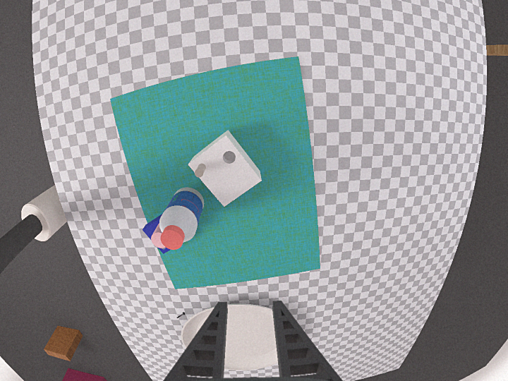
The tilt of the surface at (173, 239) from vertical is 90°.
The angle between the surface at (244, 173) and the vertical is 90°.
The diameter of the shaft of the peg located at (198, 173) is 1.2cm.
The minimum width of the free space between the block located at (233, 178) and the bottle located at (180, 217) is 3.2cm.
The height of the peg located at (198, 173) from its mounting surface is 2.6cm.
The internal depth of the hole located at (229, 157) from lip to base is 1.5cm.
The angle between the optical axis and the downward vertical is 22°.
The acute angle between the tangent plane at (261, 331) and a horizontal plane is 0°.
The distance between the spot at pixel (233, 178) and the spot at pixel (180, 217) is 9.1cm.
